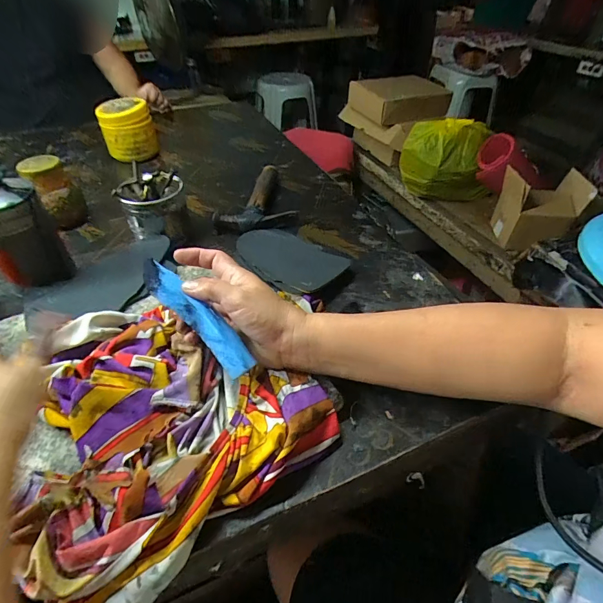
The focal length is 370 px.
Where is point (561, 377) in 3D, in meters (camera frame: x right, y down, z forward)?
(0.193, 0.056, 0.275)

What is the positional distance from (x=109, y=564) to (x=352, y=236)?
44.7 cm

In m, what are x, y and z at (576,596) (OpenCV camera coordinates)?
(0.171, 0.184, 0.231)

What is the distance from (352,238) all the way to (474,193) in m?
0.738

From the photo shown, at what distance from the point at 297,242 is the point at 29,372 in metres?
0.343

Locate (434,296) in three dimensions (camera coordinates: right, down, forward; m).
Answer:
(0.158, -0.007, 0.441)

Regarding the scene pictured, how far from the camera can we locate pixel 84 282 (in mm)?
446

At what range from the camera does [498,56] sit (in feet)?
5.317

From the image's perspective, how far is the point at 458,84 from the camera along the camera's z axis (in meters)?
1.710

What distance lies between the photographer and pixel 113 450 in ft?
0.912

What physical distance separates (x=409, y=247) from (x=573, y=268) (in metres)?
0.689

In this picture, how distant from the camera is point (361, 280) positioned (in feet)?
1.536

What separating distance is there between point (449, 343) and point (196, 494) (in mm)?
224

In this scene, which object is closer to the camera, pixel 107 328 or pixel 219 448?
pixel 219 448

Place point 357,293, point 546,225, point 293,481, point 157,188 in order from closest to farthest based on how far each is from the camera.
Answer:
point 293,481, point 357,293, point 157,188, point 546,225

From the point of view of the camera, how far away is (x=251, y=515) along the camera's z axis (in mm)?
279

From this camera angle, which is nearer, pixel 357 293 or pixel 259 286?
pixel 259 286

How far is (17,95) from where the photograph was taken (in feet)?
3.323

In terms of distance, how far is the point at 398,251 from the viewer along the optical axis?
0.507 meters

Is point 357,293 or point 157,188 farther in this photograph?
point 157,188

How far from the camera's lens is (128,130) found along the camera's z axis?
0.708 meters

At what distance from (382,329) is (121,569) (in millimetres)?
249

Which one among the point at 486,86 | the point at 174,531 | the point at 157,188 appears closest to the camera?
the point at 174,531
